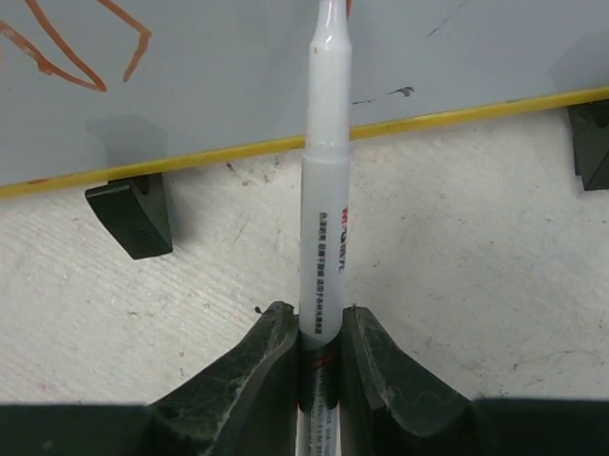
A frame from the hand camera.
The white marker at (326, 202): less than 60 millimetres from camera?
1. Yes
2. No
2. No
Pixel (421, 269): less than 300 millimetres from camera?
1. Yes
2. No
1. Yes
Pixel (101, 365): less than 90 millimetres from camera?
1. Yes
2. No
2. No
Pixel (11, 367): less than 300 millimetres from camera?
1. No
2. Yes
2. Yes
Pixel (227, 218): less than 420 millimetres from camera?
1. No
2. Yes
2. Yes
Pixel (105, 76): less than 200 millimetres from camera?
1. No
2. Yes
2. Yes
